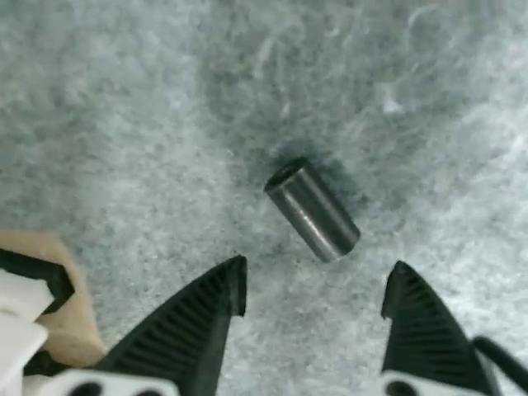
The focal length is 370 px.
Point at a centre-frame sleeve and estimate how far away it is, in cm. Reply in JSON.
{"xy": [313, 210], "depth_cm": 13.3}
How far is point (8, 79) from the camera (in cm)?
12.9
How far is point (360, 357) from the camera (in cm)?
16.3
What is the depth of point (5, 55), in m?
0.12
